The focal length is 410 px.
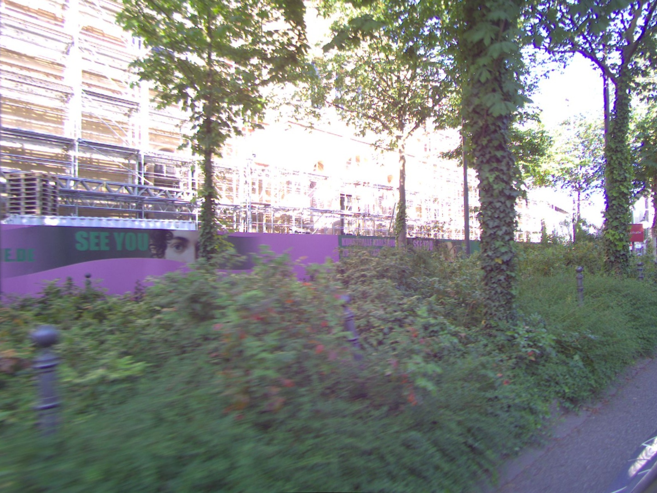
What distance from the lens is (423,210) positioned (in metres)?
30.7

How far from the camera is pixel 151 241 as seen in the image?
872 cm

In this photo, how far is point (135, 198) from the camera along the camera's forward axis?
17923 millimetres

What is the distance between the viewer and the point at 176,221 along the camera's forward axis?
53.3 ft

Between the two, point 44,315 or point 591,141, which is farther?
point 591,141

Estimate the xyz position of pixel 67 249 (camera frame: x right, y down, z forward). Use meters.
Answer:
(-4.93, 0.05, 7.68)

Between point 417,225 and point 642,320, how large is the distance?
3144cm

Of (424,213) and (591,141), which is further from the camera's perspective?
(424,213)

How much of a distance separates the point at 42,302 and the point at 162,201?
42.7ft

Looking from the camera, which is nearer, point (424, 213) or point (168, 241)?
point (168, 241)

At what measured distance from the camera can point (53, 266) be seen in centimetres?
754

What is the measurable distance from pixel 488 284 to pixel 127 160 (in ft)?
61.0

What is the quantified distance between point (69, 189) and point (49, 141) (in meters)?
2.79

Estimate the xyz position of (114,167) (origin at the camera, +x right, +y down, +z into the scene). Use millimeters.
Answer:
(-8905, -3165, 16940)

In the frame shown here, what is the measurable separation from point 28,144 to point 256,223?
10371 millimetres

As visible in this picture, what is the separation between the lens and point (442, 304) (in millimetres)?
6376

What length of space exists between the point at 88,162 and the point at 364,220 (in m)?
16.0

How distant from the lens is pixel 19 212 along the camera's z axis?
43.5ft

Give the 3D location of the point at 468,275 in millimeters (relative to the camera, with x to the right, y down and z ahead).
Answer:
(2228, 443, 6512)

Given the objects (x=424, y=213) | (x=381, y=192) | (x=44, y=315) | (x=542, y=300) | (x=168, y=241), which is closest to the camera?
(x=44, y=315)

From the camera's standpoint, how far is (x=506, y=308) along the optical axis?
6753 mm

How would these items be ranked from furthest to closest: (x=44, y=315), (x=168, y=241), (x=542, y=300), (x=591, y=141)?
1. (x=591, y=141)
2. (x=168, y=241)
3. (x=542, y=300)
4. (x=44, y=315)

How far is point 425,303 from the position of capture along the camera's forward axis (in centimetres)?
678
